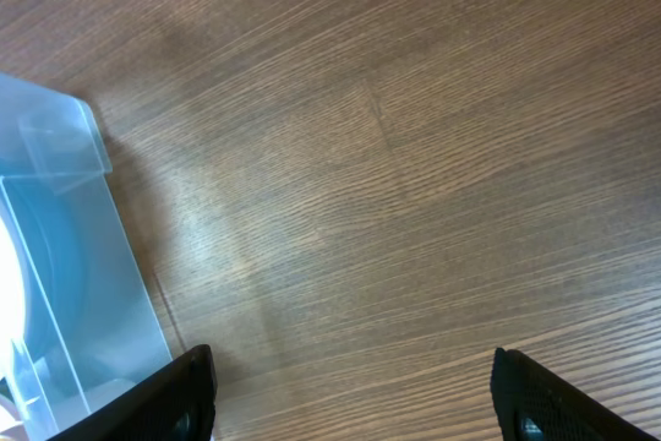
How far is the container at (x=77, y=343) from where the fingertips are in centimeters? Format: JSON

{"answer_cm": 24.1}

